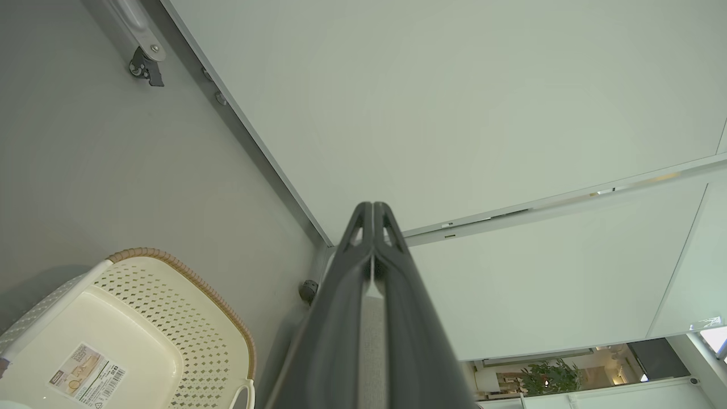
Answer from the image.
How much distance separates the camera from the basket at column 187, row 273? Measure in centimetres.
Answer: Depth: 38.3 centimetres.
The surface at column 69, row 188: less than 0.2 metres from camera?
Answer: no
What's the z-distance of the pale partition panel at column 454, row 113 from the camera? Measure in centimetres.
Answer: 66.3 centimetres from the camera.
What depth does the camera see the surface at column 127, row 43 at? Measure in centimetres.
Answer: About 53.2 centimetres from the camera.
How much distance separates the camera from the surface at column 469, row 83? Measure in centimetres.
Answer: The depth is 61.6 centimetres.
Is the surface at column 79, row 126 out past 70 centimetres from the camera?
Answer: no
